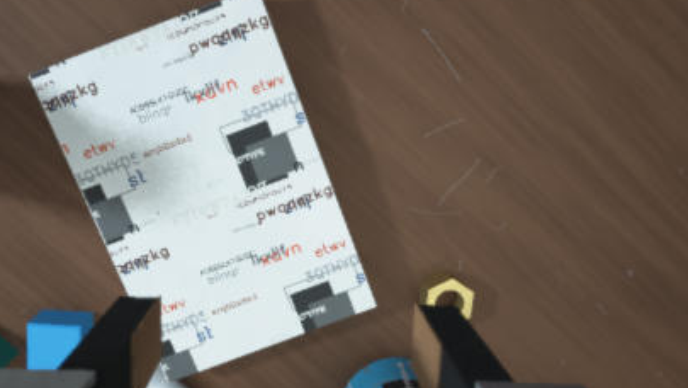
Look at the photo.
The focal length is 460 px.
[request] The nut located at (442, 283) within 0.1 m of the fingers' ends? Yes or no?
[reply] no
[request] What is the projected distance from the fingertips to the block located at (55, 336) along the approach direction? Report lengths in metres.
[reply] 0.121
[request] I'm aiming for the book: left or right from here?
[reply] left
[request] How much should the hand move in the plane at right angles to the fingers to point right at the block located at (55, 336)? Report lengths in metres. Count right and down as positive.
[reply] -0.129, 0.068
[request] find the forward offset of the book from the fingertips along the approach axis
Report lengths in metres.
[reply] 0.117
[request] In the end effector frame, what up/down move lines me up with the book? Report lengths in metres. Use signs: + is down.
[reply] -0.018
